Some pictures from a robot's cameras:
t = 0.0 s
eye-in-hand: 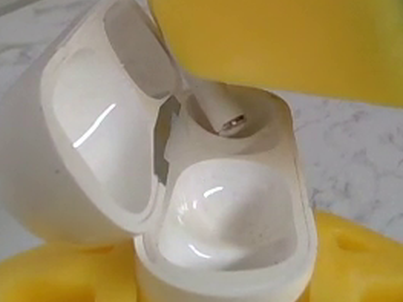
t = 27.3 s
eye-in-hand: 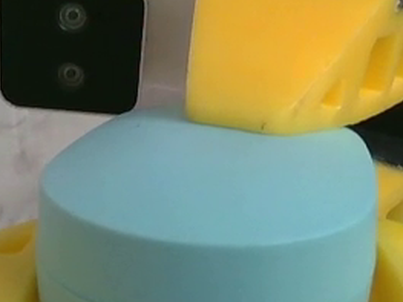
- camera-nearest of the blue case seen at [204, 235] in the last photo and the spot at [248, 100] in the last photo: The blue case seen at [204, 235] in the last photo
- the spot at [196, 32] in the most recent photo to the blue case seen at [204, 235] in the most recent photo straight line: 39 mm
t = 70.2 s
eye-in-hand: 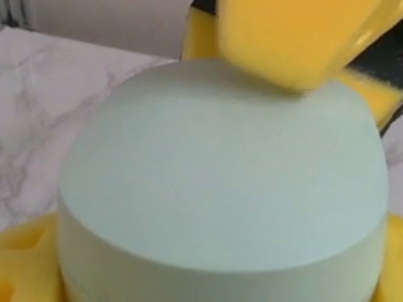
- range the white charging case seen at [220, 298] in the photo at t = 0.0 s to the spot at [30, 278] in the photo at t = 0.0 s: 24 mm
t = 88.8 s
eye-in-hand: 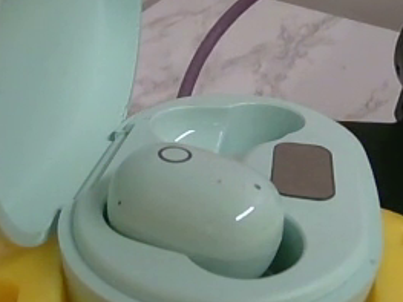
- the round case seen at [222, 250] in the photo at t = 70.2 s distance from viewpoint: 61 mm
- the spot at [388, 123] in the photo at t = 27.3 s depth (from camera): 149 mm
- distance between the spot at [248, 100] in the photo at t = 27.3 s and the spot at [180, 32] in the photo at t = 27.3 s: 101 mm
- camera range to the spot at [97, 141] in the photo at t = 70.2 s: 77 mm
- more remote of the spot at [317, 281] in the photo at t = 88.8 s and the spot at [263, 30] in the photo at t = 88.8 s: The spot at [263, 30] in the photo at t = 88.8 s
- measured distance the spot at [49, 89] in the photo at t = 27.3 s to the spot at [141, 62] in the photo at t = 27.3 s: 28 mm
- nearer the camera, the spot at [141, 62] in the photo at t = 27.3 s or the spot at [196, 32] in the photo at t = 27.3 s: The spot at [196, 32] in the photo at t = 27.3 s
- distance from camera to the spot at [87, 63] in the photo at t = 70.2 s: 741 mm
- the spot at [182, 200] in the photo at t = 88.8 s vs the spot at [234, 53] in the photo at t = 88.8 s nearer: The spot at [182, 200] in the photo at t = 88.8 s
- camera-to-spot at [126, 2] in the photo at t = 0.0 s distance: 94 mm
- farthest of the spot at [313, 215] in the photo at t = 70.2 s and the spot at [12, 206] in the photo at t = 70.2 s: The spot at [12, 206] in the photo at t = 70.2 s
